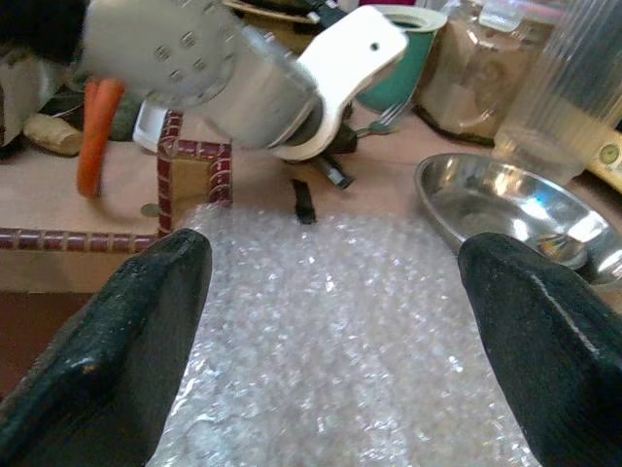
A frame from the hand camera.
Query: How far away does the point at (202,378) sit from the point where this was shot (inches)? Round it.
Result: Roughly 6in.
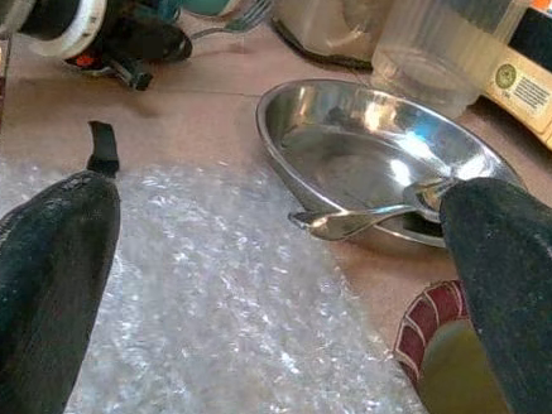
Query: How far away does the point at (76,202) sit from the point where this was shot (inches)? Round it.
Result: Roughly 3in.
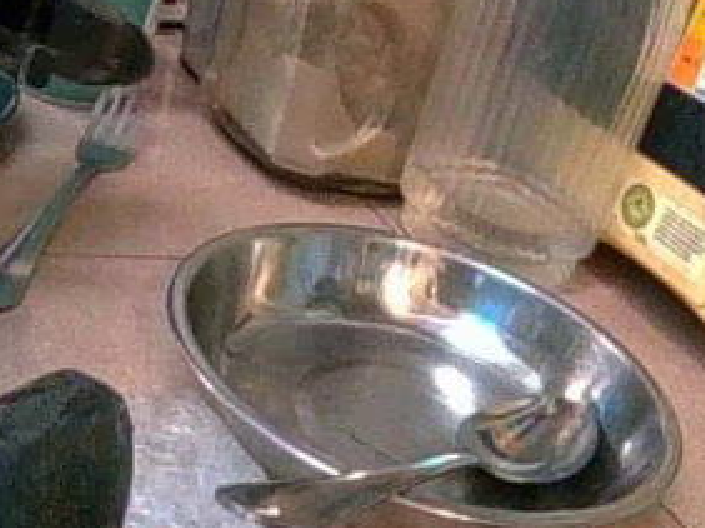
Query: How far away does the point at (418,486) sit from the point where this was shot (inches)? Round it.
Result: Roughly 11in.
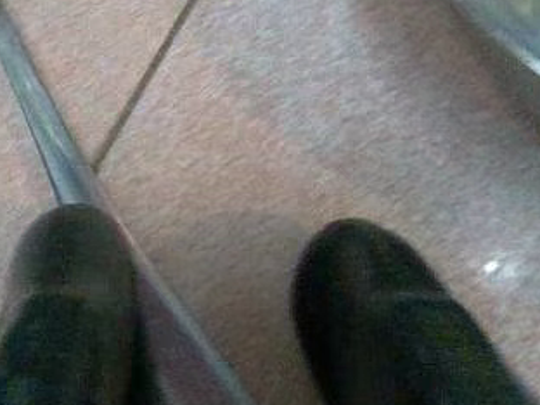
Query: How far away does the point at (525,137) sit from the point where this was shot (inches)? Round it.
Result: Roughly 5in.
